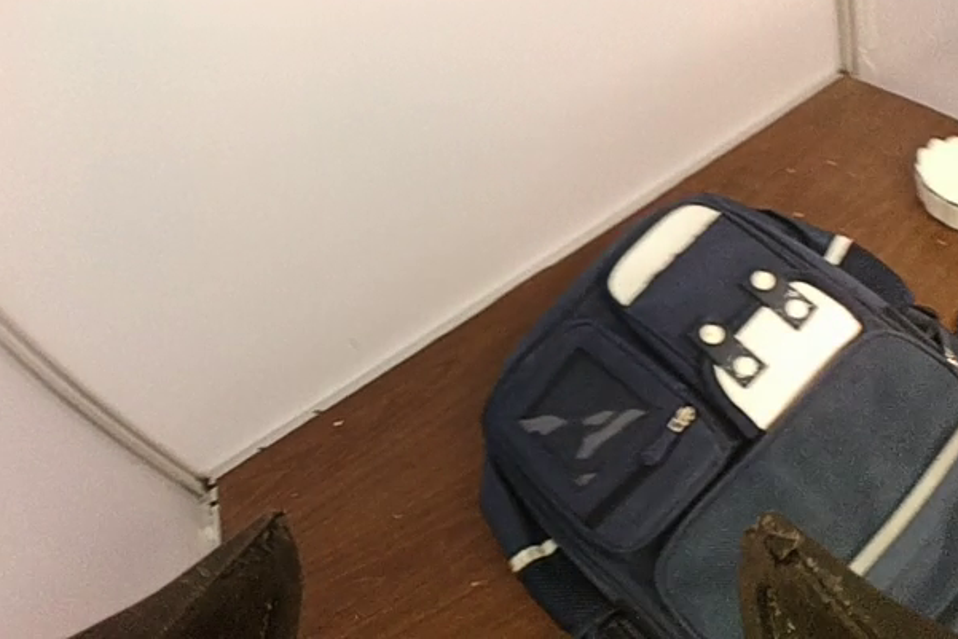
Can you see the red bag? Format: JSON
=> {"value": false}
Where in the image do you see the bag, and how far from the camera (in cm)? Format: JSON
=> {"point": [756, 400], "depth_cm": 32.7}
